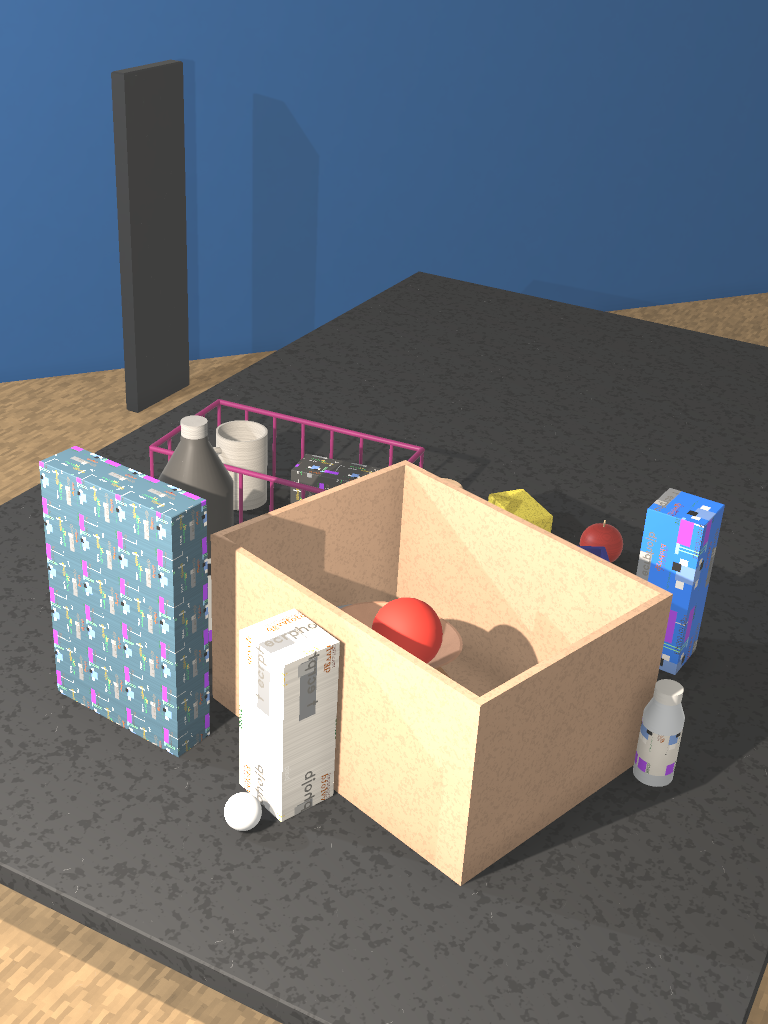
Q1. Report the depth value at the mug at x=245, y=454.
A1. Roughly 188 centimeters

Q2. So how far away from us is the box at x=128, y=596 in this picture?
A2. Roughly 137 centimeters

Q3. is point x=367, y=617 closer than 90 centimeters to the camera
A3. No

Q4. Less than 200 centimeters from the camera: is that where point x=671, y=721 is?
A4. Yes

